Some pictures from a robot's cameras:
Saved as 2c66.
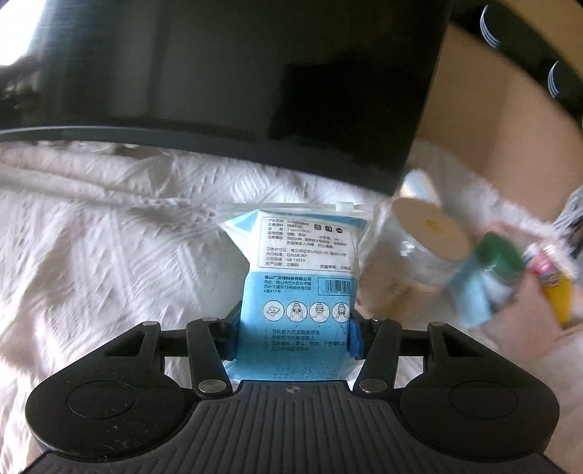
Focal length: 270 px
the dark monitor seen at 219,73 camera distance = 18.8 cm
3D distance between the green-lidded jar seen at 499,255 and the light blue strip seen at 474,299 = 5.3 cm
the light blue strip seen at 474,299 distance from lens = 22.8 cm
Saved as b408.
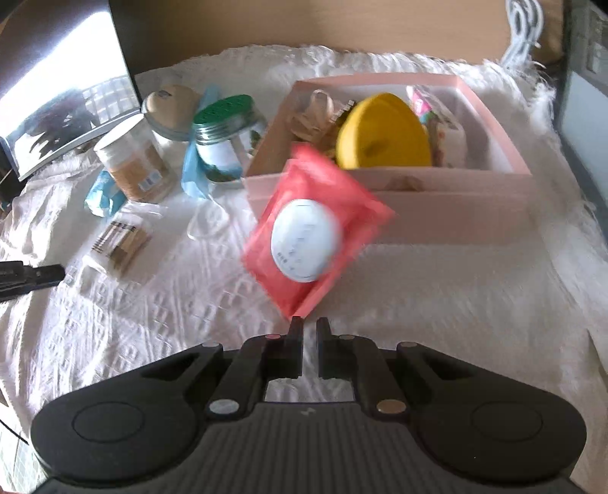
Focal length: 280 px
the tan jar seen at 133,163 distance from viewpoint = 26.2 cm
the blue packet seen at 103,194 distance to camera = 29.7 cm
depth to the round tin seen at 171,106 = 28.0 cm
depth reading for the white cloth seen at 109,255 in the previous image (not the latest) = 16.7 cm
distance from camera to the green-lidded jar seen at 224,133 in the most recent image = 23.2 cm
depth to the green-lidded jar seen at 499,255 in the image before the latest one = 22.0 cm
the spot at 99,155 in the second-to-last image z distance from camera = 23.8 cm
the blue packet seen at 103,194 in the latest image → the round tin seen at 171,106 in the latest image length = 14.7 cm
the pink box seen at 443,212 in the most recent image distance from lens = 16.8 cm
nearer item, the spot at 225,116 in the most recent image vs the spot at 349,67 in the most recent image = the spot at 225,116 in the most recent image
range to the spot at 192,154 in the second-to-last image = 28.3 cm
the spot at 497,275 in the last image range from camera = 16.7 cm
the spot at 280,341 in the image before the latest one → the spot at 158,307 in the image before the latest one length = 9.3 cm
